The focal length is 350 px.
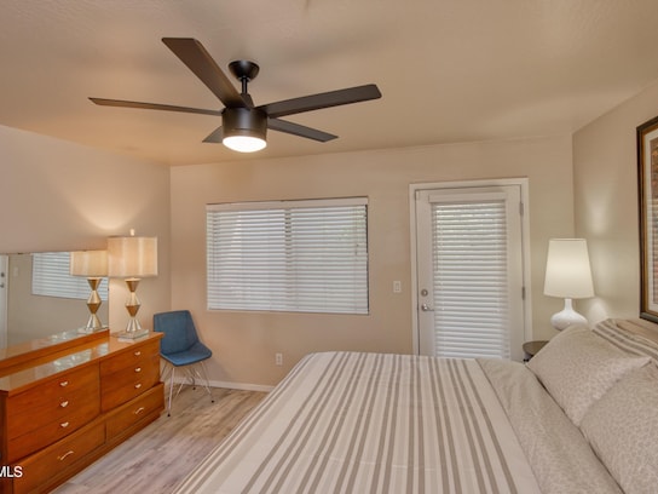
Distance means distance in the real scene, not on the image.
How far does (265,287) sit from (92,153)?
6.61ft

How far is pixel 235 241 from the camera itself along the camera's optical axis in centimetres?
384

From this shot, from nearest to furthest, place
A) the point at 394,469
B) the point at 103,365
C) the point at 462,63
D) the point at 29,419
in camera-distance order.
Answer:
1. the point at 394,469
2. the point at 462,63
3. the point at 29,419
4. the point at 103,365

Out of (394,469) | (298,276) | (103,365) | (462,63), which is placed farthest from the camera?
(298,276)

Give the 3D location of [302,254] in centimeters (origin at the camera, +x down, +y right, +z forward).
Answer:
(8, -27, 364)

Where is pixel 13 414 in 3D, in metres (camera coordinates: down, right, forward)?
(0.98, -1.85, 2.04)

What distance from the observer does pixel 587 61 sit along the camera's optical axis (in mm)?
1774

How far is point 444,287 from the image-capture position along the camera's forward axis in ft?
10.7

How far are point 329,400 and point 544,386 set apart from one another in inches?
45.2

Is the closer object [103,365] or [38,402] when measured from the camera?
[38,402]

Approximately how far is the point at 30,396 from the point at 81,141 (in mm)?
1964

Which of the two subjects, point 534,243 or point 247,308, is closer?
point 534,243

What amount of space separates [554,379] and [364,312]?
6.21 ft

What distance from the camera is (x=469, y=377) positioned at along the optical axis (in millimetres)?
2102

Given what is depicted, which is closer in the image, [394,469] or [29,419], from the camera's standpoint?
[394,469]

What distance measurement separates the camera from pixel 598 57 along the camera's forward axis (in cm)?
174

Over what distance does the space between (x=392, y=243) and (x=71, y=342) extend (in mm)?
2884

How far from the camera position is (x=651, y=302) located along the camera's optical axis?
2.00 metres

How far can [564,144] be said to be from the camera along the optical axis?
3.02 metres

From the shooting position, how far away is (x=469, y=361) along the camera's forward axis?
243 cm

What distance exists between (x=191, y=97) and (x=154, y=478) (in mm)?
2491

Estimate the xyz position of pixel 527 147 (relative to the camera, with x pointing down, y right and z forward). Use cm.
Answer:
(-88, 176, 310)

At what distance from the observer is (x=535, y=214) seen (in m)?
3.08
